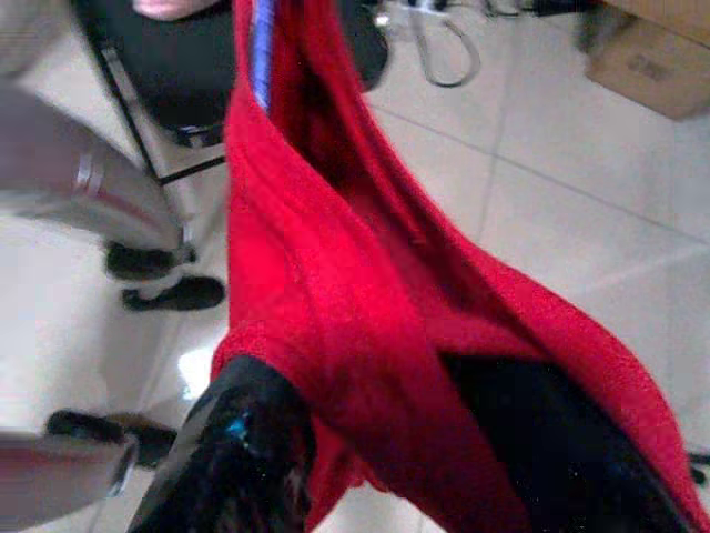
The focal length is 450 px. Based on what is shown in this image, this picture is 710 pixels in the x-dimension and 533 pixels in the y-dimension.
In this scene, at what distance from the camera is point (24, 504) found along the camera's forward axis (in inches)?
14.06

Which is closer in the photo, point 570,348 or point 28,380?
point 570,348

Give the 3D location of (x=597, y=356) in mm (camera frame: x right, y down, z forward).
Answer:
(33, 13, 61)

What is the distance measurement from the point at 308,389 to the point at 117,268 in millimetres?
552

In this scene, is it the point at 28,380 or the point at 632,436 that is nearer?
the point at 632,436

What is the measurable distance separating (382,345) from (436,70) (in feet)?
3.994

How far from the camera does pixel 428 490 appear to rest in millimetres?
67

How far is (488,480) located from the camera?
2.39 inches

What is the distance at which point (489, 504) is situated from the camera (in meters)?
0.061

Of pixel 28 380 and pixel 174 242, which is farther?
pixel 28 380

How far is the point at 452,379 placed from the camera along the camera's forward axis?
0.064 metres

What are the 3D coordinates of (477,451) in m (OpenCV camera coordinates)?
(0.017, 0.026, 0.061)

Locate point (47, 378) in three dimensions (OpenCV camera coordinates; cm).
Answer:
(-53.1, 19.7, 77.0)

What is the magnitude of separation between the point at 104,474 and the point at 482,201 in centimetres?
89.1

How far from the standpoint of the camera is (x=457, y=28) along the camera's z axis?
120.5 centimetres

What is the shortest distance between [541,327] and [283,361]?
0.122 feet

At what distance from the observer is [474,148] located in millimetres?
1092

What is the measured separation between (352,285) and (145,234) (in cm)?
52.0

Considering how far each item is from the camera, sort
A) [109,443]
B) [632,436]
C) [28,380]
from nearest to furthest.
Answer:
[632,436] → [109,443] → [28,380]

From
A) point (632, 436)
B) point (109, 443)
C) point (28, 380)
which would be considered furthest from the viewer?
point (28, 380)

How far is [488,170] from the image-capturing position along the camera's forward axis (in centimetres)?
107.9

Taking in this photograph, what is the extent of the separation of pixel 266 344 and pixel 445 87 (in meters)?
1.194

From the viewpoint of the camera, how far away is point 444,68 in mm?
1157
